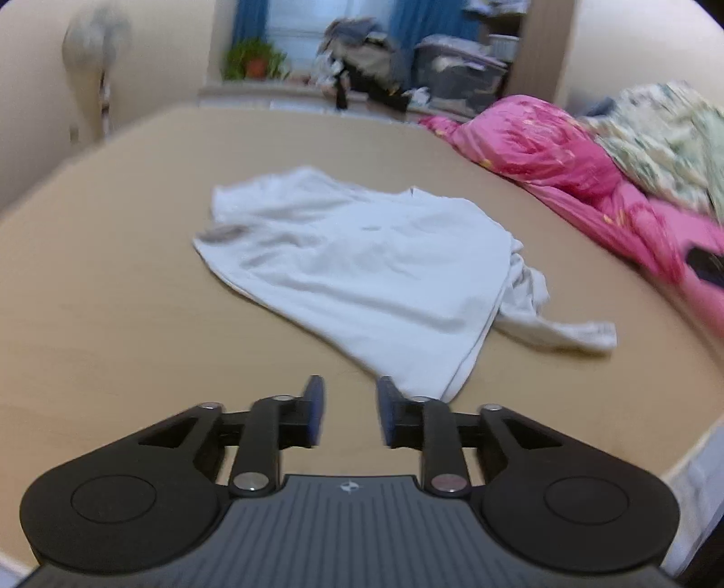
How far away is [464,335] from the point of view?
0.33m

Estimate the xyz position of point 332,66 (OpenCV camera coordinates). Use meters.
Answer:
(-0.125, -1.377, 1.638)

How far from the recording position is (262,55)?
5.640 ft

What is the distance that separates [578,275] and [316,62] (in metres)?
1.92

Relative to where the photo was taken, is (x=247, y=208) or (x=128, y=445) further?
(x=247, y=208)

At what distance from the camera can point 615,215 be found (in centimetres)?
77.1

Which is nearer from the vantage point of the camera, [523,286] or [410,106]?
[523,286]

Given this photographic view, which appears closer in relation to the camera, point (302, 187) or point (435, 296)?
point (435, 296)

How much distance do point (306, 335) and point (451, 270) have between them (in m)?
0.20

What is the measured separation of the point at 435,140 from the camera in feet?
4.01

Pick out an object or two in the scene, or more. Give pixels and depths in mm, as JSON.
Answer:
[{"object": "pink quilt", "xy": [565, 153], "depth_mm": 829}, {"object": "small white garment", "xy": [362, 258], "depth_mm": 382}]

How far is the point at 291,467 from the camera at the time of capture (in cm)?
20.8

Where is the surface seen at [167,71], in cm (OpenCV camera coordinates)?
(-107.8, -132.1, 138.5)

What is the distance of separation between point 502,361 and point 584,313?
24.5cm

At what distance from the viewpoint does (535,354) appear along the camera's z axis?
34.6 centimetres

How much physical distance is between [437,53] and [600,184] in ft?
4.90

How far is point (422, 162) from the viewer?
0.89 meters

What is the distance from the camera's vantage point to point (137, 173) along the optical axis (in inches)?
21.50
